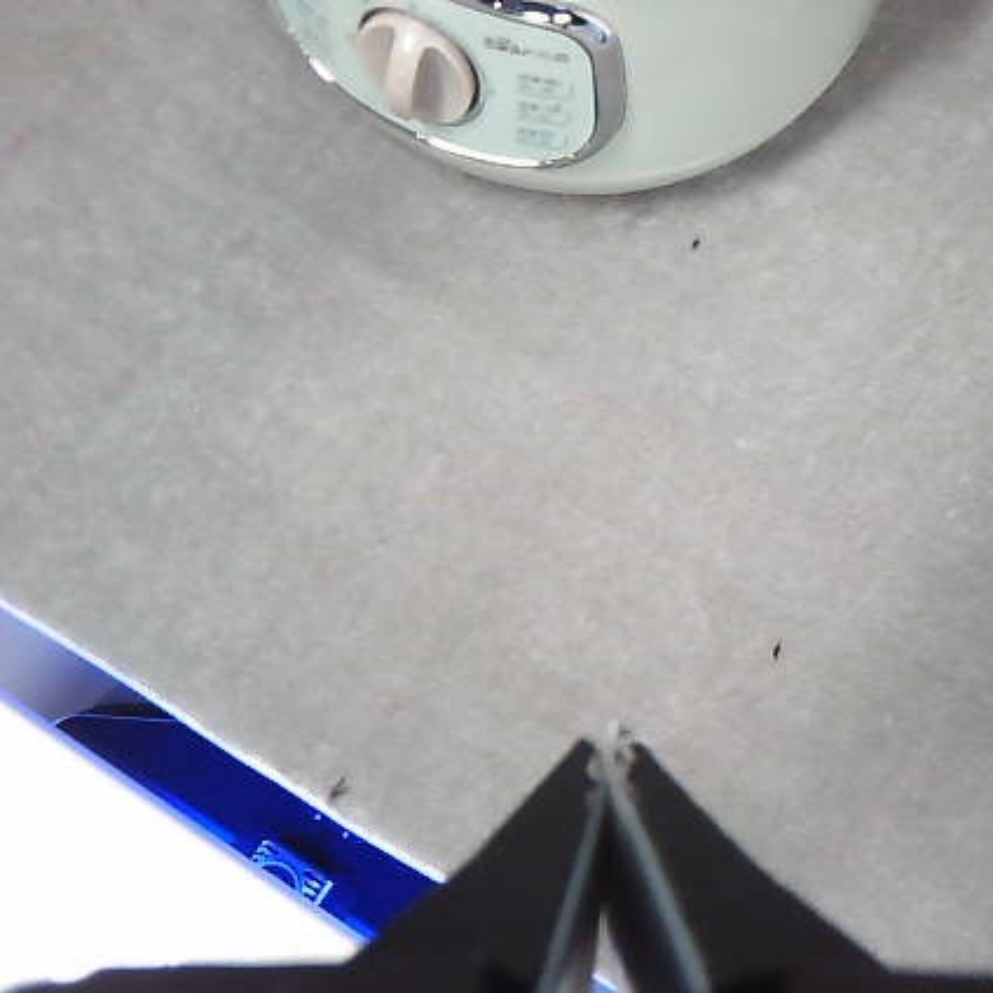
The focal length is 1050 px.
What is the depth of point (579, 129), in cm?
35.1
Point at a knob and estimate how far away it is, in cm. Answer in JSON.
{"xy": [420, 69], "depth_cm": 32.3}
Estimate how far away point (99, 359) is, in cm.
39.3
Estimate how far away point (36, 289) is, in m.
0.40
